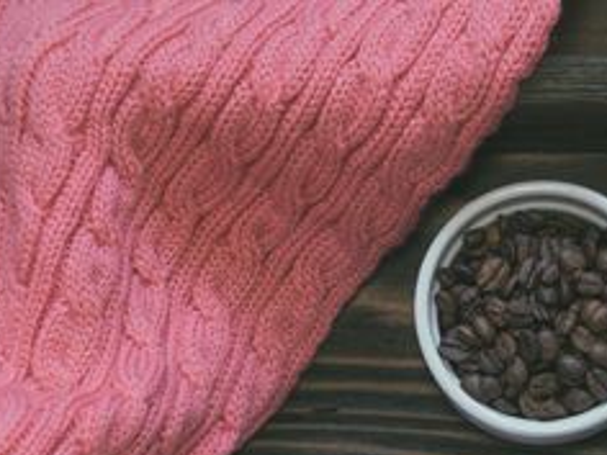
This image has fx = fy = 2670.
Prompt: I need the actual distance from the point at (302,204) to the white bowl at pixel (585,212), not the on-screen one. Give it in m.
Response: 0.095 m

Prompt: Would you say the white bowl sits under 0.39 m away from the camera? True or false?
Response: False

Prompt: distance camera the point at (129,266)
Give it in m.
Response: 0.877 m

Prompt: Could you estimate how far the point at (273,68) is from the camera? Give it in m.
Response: 0.871 m

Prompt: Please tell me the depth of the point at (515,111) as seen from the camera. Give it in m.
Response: 0.892 m

